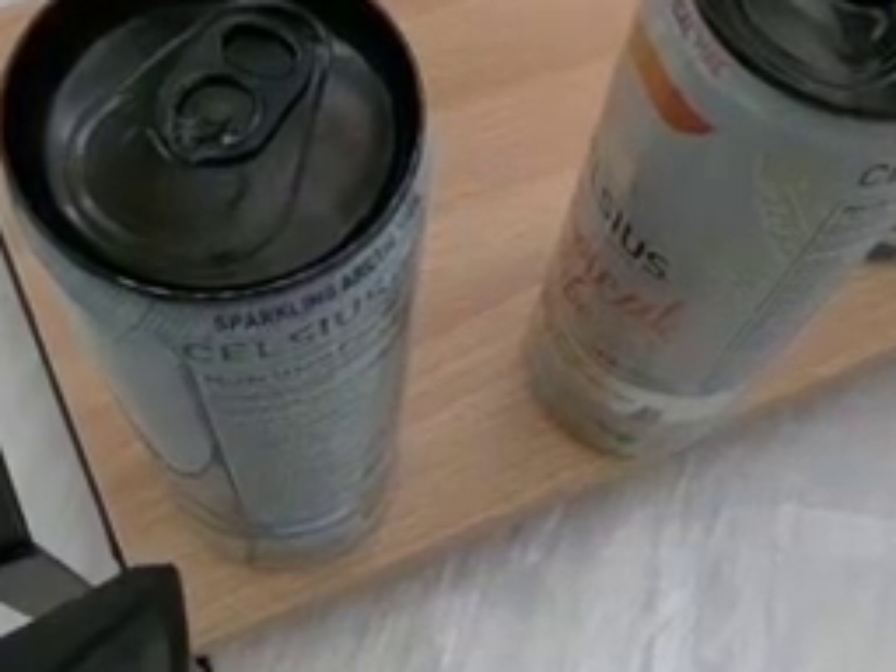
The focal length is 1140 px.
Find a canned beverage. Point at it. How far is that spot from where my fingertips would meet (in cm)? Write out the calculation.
Where the fingertips would meet: at (585, 642), depth ≈ 10.9 cm
Canned beverage: at (838, 12), depth ≈ 16.2 cm
Ahead = object depth - fingertip depth = 16.2 - 10.9 = 5.3 cm
Right of the fingertips ≈ 4.1 cm
Down from the fingertips ≈ -8.1 cm
Straight-line distance = √(ahead² + right² + down²) = √(5.3² + 4.1² + (-8.1)²) = 10.5 cm
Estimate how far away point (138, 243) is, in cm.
14.2
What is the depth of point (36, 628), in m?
0.09
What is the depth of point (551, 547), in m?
0.34
